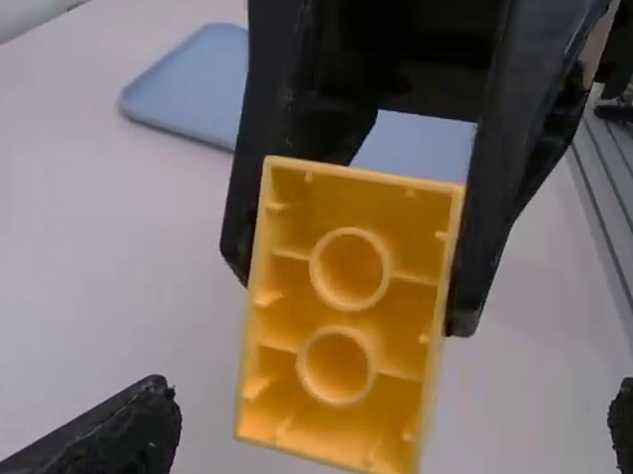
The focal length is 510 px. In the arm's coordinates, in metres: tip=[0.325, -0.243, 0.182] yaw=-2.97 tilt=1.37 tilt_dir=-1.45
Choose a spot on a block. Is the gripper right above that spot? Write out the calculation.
Block: pixel (342, 319)
Going straight down, the gripper lands at: (391, 406)
Offset right in the picture ≈ -0.013 m
Offset up in the picture ≈ 0.001 m
Picture right, in the arm's axes = (cos(yaw), sin(yaw)) = (cos(-2.97), sin(-2.97)) = (-0.985, -0.171)
Picture up, in the arm's axes = (-sin(yaw), cos(yaw)) = (0.171, -0.985)
Move = offset right × picture right + offset up × picture up = -0.013 × (-0.985, -0.171) + 0.001 × (0.171, -0.985) = (0.013, 0.001) m
Target = tip + move = (0.325, -0.243) + (0.013, 0.001) = (0.338, -0.242) m
Distance to move = √(0.013² + 0.001²) = 0.013 m
Lined up (within 0.02 m)? 0.013 < 0.02, so yes
